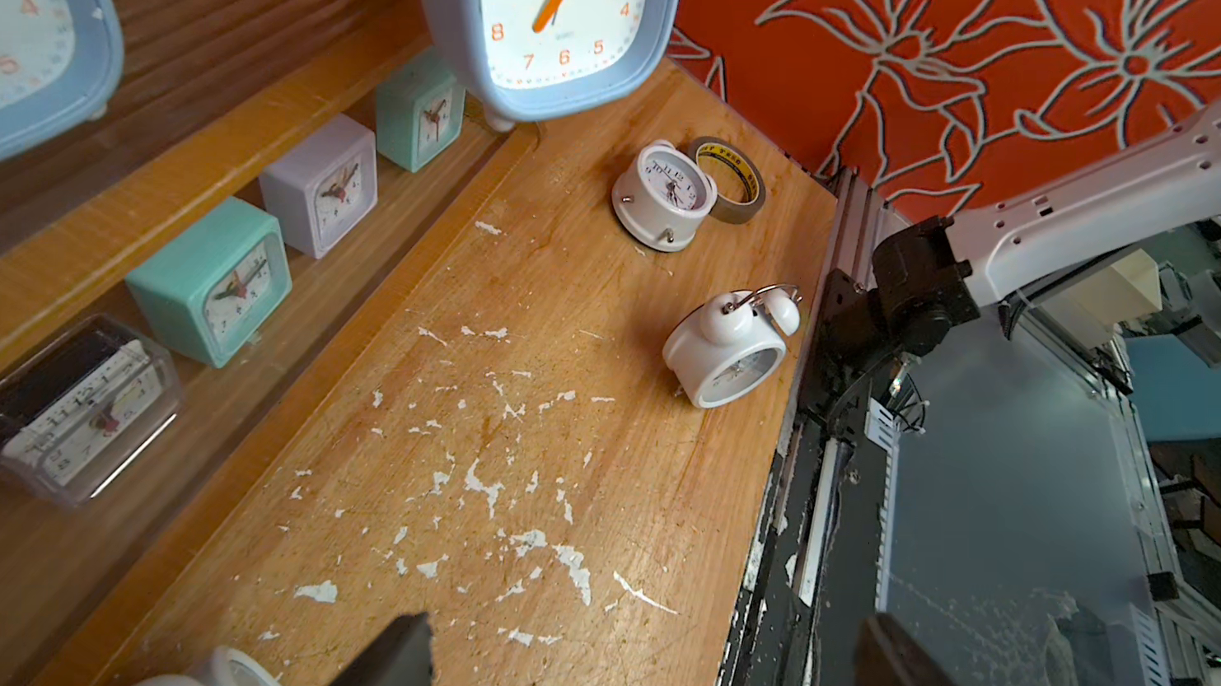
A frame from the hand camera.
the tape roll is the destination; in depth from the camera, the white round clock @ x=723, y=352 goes farther
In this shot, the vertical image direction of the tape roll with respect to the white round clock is up.
